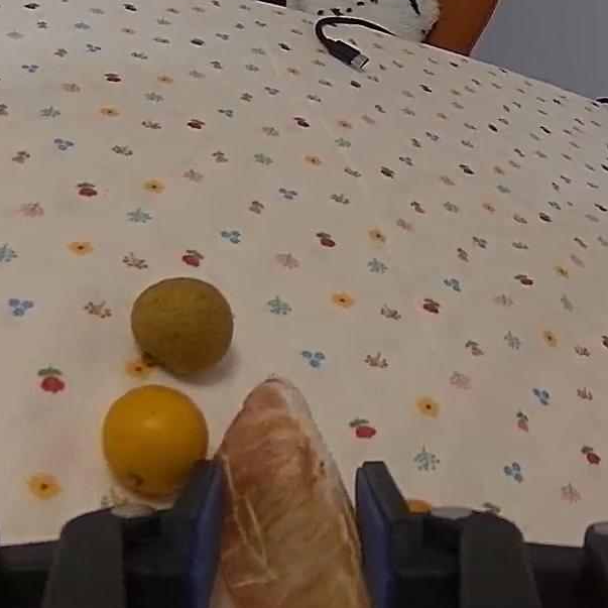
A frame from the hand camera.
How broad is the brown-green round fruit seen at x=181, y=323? In reality, the brown-green round fruit seen at x=181, y=323 is 0.028 meters wide.
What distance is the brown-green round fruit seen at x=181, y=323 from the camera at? From the viewpoint of this photo, the brown-green round fruit seen at x=181, y=323 is 0.197 meters away.
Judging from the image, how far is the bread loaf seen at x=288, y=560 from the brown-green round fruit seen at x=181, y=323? The vector from the bread loaf seen at x=288, y=560 to the brown-green round fruit seen at x=181, y=323 has a length of 0.076 meters.
